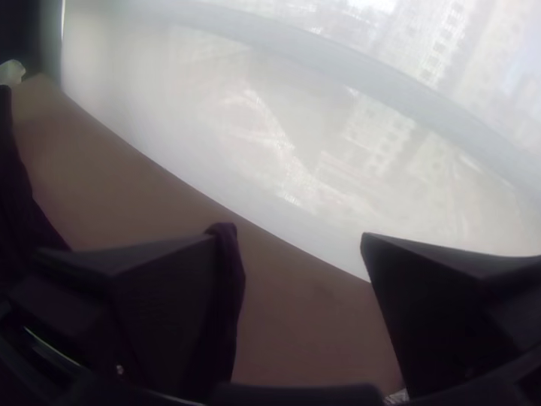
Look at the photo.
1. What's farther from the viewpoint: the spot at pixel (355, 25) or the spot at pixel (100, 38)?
spot at pixel (100, 38)
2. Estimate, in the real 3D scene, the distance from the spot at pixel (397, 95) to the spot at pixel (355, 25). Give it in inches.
5.6
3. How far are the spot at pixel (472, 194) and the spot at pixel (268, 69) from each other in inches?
18.4
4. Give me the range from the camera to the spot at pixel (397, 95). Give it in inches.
14.6
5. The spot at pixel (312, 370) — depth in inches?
8.7
